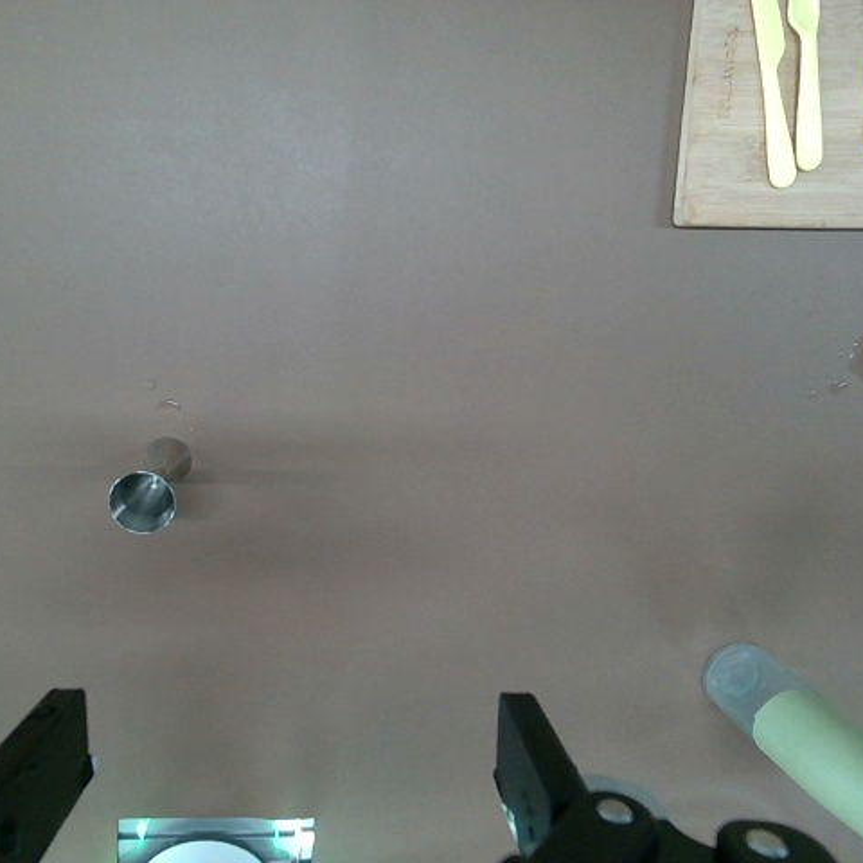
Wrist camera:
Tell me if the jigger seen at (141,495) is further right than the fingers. no
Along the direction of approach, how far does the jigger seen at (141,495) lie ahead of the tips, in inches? About 13.7 inches, forward only.
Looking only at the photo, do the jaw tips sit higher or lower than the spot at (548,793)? In the photo, the jaw tips appear higher than the spot at (548,793).
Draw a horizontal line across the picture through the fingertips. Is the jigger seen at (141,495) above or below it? The jigger seen at (141,495) appears above the fingertips in the picture.
